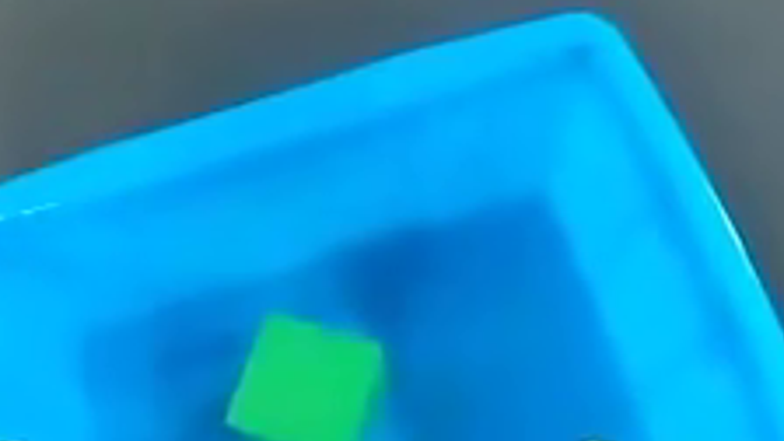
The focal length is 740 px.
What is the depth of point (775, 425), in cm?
11.3
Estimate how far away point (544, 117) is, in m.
0.179
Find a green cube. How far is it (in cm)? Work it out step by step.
Location: (313, 379)
Endpoints: (246, 367), (372, 409)
Size in the image = √((372 - 246)² + (409 - 367)²) = 133 px
Real size ≈ 3.1 cm
Distance from the camera = focal length · real size / size in the image = 740 · 3.1 / 133 = 17.2 cm
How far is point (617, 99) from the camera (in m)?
0.151
